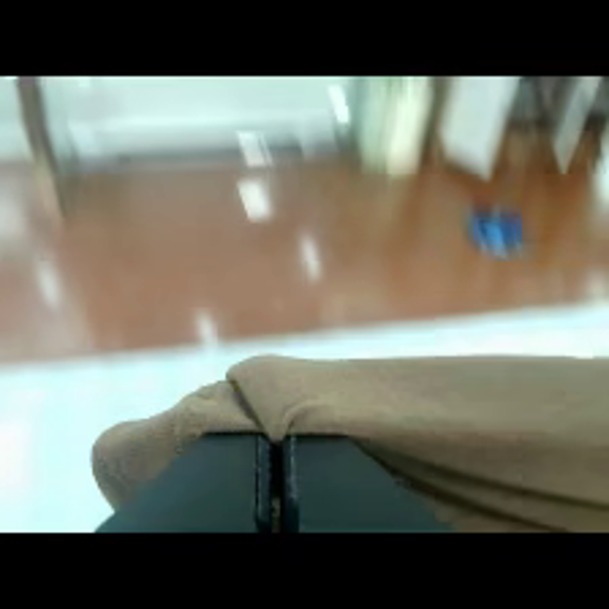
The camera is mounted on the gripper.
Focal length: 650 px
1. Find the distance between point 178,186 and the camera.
Its depth is about 131.2 centimetres.
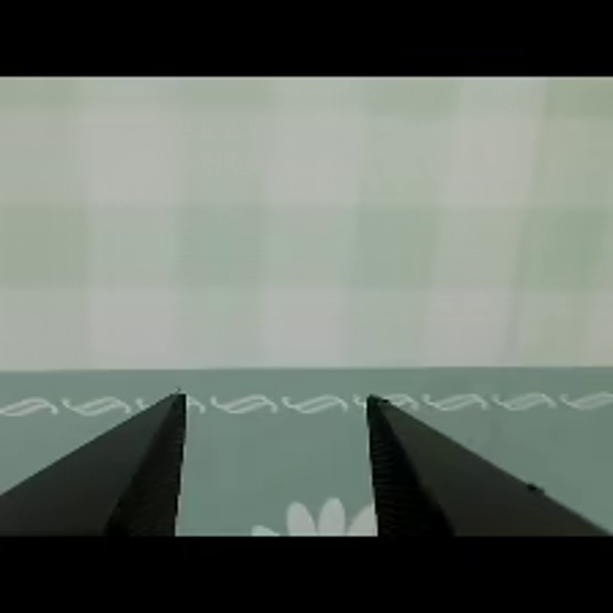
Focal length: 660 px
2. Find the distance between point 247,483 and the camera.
Its depth is about 33.3 centimetres.
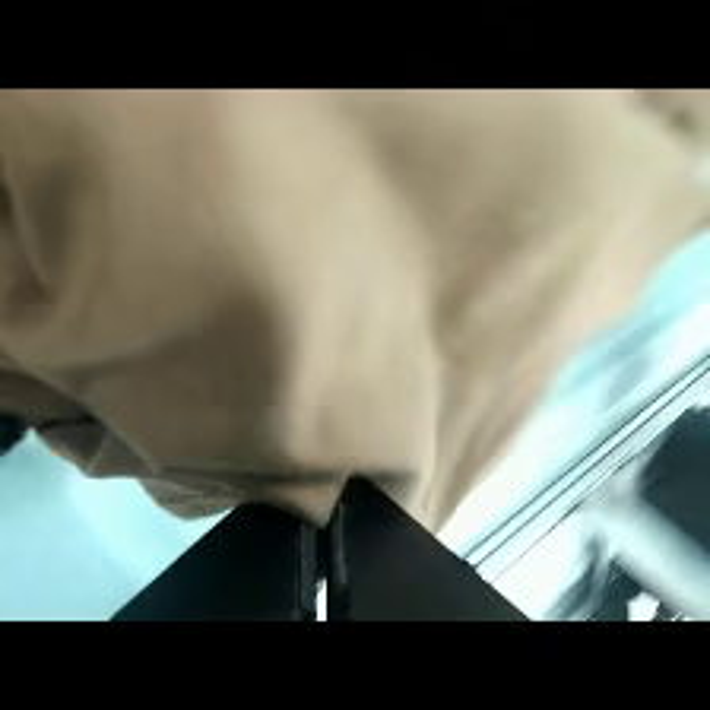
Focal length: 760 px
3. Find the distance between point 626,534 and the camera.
Its depth is about 49.4 centimetres.
